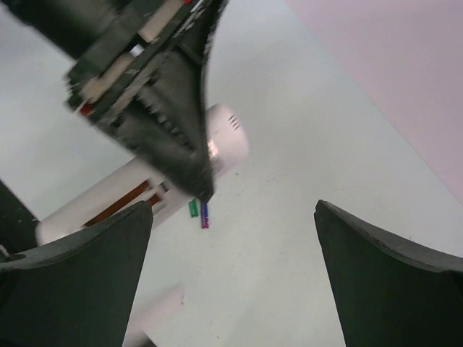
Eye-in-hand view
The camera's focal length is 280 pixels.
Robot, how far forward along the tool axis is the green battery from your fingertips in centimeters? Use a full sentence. Depth-wise, along the approach, the green battery lies in front of the fingers by 13.2 centimetres.
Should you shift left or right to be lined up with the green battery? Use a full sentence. The lateral correction needed for the green battery is to the left.
